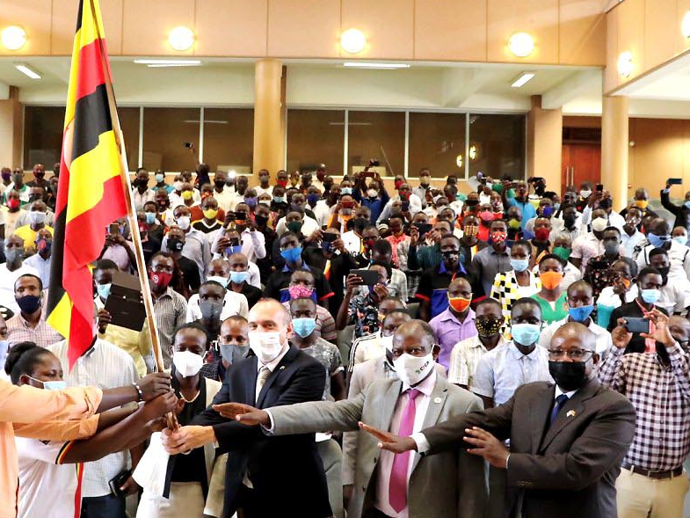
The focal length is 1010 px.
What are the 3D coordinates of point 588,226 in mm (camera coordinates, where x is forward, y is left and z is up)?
(14246, -3359, 448)

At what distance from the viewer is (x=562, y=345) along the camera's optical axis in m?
4.39

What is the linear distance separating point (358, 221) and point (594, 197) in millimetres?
5307

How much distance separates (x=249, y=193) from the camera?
14.5 meters

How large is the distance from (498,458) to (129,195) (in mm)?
1885

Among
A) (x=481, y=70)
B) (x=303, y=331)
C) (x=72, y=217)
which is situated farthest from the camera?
(x=481, y=70)

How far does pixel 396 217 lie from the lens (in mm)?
11388

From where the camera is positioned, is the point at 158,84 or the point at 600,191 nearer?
the point at 600,191

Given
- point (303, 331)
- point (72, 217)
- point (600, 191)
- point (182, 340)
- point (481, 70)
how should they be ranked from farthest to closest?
point (481, 70)
point (600, 191)
point (303, 331)
point (182, 340)
point (72, 217)

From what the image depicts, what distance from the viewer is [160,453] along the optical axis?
4792 mm

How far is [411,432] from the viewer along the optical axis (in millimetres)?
4666

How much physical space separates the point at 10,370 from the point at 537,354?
11.4 feet

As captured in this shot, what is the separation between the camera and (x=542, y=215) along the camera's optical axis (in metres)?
14.2

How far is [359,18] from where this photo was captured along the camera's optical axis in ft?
64.1

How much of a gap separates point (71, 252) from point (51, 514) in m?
1.27

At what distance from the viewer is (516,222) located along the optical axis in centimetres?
1267

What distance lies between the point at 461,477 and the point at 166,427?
1362 mm

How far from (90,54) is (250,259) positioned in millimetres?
7163

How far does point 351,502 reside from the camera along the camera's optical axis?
16.1 ft

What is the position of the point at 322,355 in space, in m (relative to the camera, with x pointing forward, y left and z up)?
(7.04, 0.16, -0.67)

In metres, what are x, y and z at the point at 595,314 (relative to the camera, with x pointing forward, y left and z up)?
(8.97, -2.18, -0.48)

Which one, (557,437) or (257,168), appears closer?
(557,437)

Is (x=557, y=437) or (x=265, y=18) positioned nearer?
(x=557, y=437)
